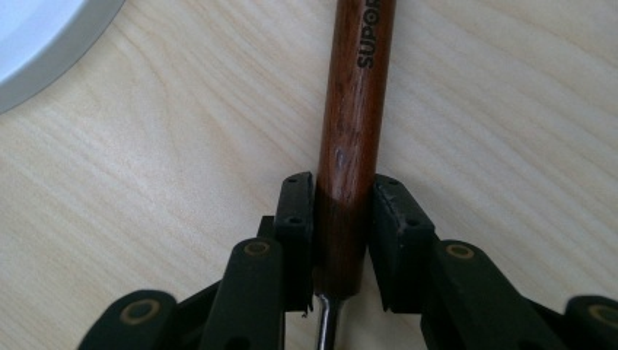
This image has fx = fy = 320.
Is the point at (330, 166) farther from the camera than the point at (382, 172)? True or false? false
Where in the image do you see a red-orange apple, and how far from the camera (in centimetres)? not in frame
How far into the scene is the point at (593, 69), counting from the camera? approx. 10.6 cm
Is the camera closer to the handle than to the point at (471, 171)? True or false? true
